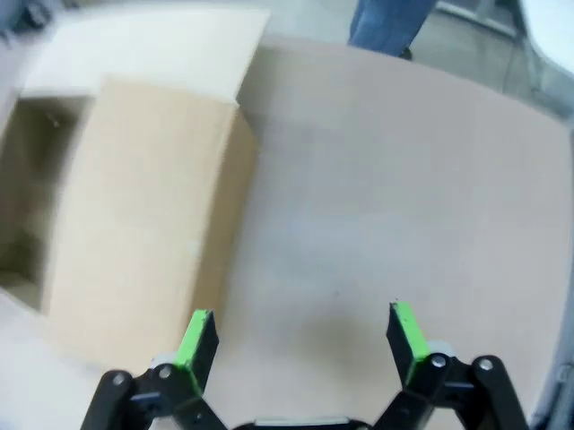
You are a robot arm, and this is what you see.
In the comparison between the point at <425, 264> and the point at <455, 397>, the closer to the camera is the point at <455, 397>.
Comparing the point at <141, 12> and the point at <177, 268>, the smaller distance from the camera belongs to the point at <177, 268>.
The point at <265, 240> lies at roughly 348 mm from the camera.
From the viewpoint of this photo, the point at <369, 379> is 311 mm away.
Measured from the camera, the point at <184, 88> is 274 mm away.
